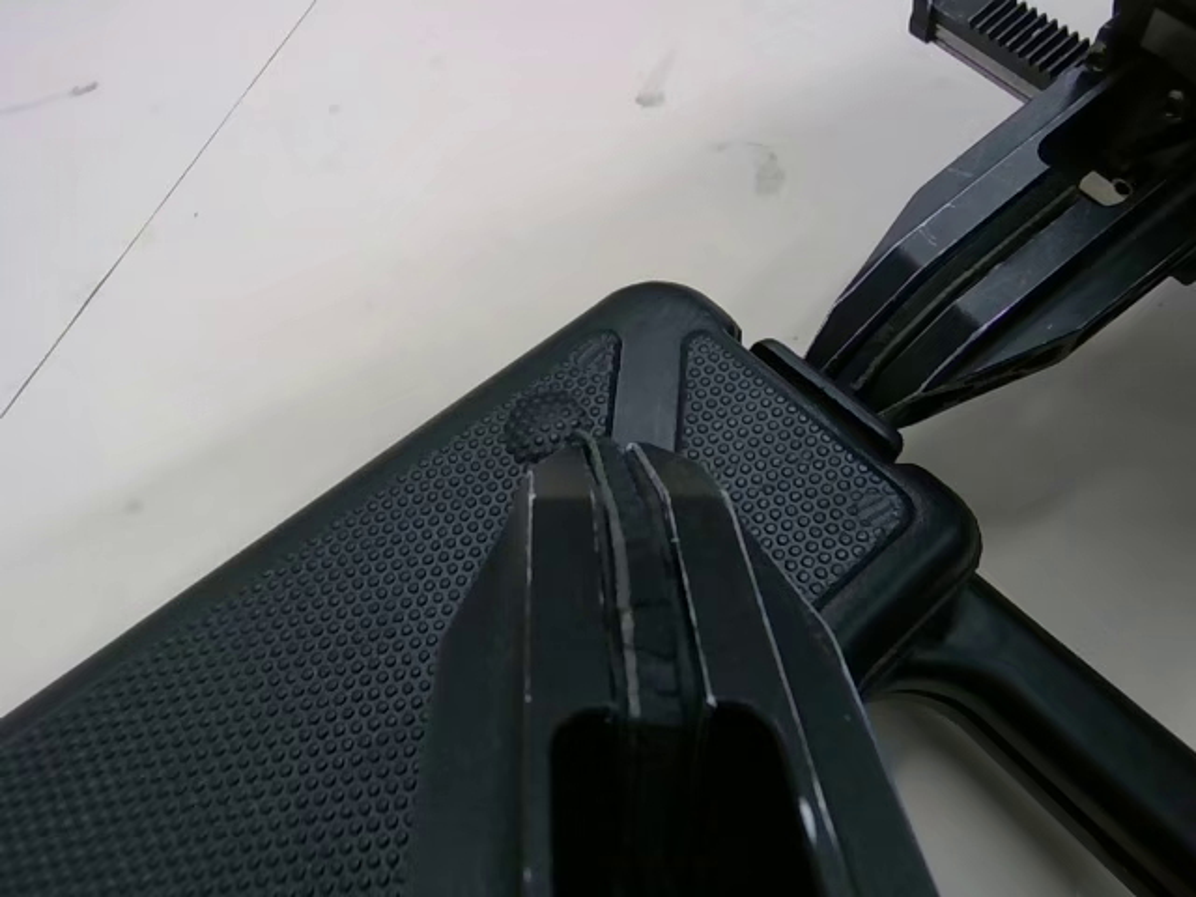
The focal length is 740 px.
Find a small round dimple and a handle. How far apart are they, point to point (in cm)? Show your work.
Small round dimple: at (546, 421), depth ~ 11.3 cm
Handle: at (1047, 683), depth ~ 9.8 cm
Offset in the image plane ~ 7.7 cm
Depth offset = 11.3 - 9.8 = 1.5 cm
Straight-line distance = sqrt(offset in the image plane**2 + depth offset**2) = sqrt(7.7**2 + 1.5**2) = 7.8 cm
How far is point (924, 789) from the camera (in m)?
0.110
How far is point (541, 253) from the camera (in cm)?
19.0
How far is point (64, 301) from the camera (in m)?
0.214
